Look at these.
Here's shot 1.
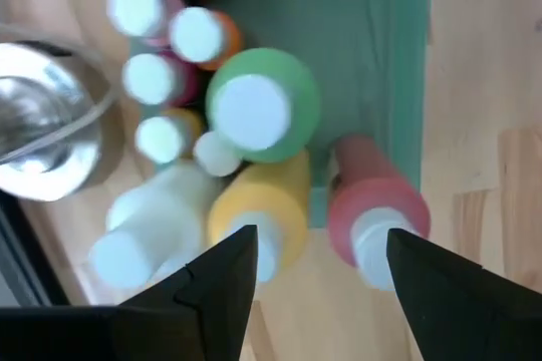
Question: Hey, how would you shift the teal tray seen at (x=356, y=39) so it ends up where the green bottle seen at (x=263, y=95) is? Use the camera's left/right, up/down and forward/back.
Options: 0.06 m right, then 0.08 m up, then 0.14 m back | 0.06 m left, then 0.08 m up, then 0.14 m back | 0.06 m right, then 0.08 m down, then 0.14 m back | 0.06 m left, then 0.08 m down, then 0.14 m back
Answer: 0.06 m left, then 0.08 m down, then 0.14 m back

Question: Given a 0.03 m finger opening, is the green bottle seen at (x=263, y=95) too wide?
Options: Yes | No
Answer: Yes

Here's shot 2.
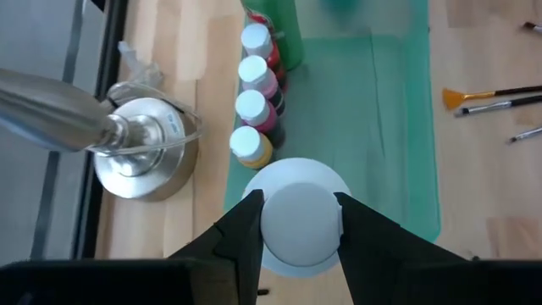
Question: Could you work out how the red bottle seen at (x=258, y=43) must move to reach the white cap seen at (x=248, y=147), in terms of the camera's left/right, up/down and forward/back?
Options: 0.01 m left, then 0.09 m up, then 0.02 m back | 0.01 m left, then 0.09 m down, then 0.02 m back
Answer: 0.01 m left, then 0.09 m down, then 0.02 m back

